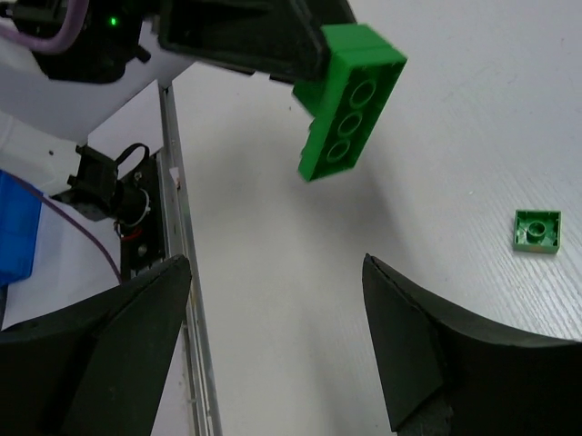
Whether the rounded dark green lego at 340,149 is to the gripper's right. Yes
What's the spacing between the jaw tips and the square green brick at 536,227 (centimeters)? 26.5
